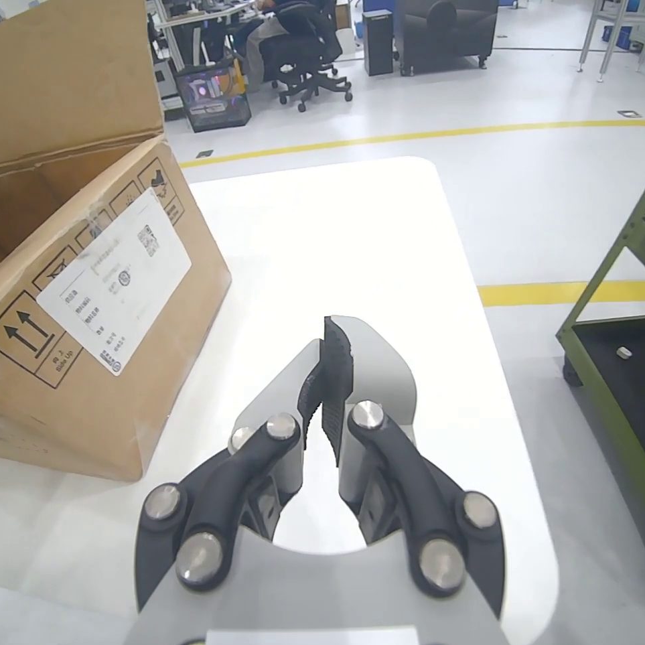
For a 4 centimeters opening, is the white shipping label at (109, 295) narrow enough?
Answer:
No.
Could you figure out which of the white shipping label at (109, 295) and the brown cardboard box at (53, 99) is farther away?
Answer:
The brown cardboard box.
